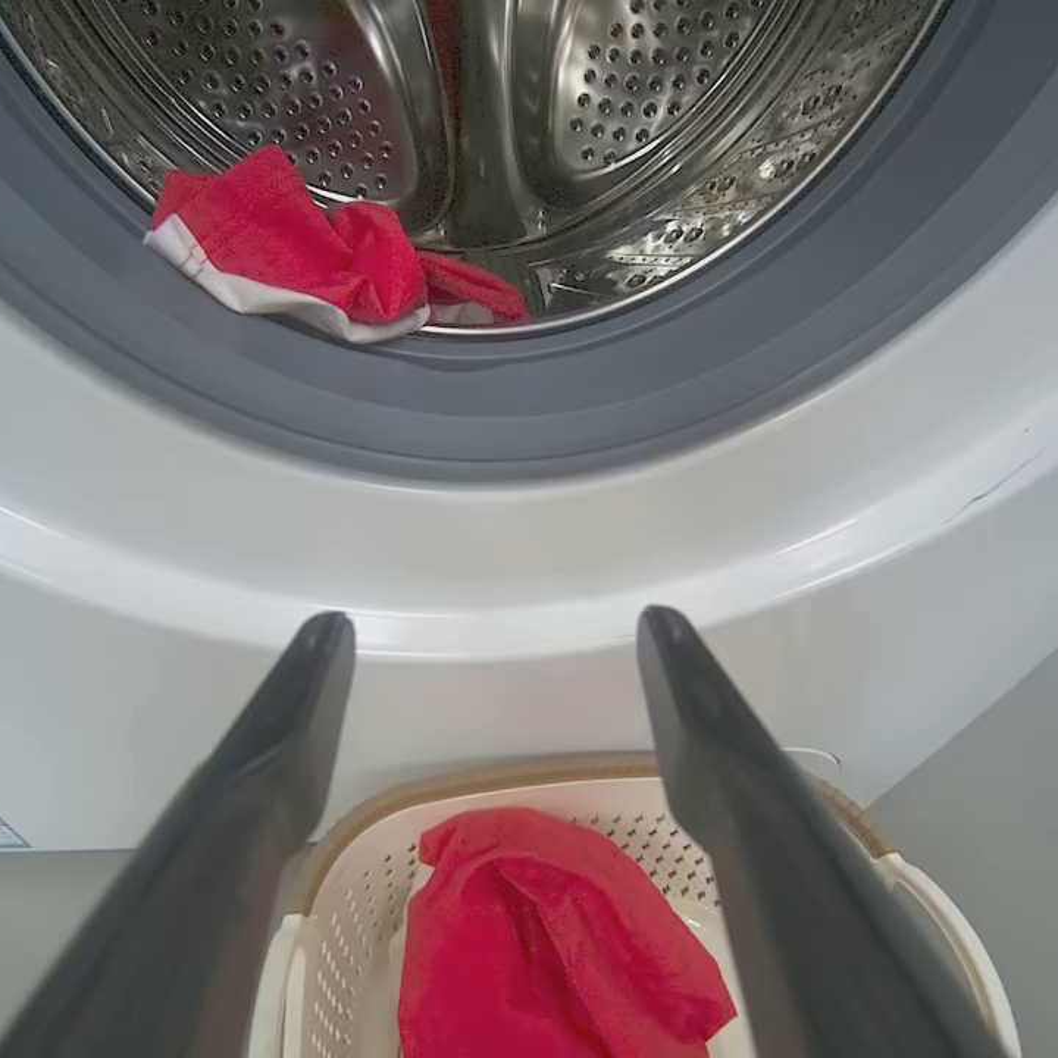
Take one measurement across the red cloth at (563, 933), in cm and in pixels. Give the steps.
Real span ≈ 13.2 cm
Opposite edges: (407, 933), (689, 933)
Span in the image = 689 - 407 = 282 px
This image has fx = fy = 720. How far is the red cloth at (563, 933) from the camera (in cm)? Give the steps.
Depth = focal length * real span / span in the image = 720 * 13.2 / 282 = 33.7 cm
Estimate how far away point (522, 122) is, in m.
0.47
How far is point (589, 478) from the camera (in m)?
0.26
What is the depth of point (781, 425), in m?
0.24
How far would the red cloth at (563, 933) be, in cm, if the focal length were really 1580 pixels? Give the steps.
Depth = focal length * real span / span in the image = 1580 * 13.2 / 282 = 74.0 cm
